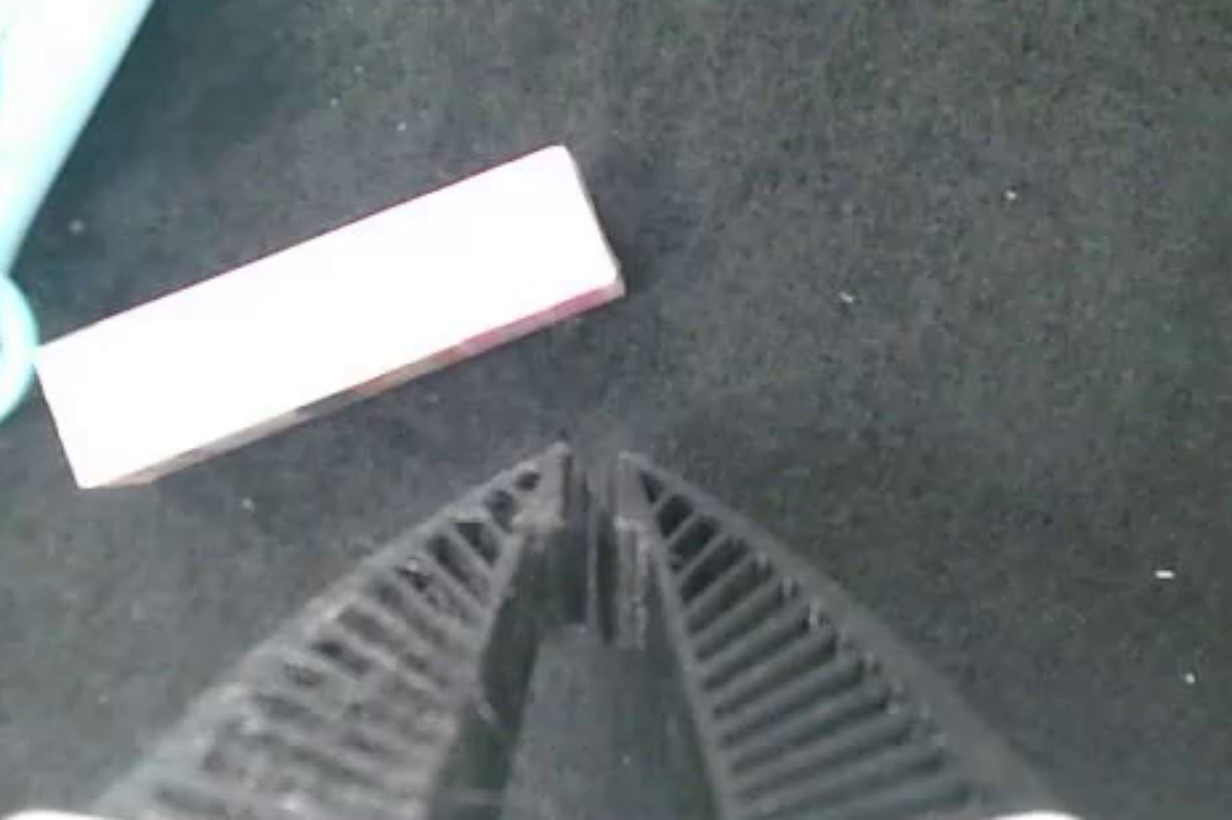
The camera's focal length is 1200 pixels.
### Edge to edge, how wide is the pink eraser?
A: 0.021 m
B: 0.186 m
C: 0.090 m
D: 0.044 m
A

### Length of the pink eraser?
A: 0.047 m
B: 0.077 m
B

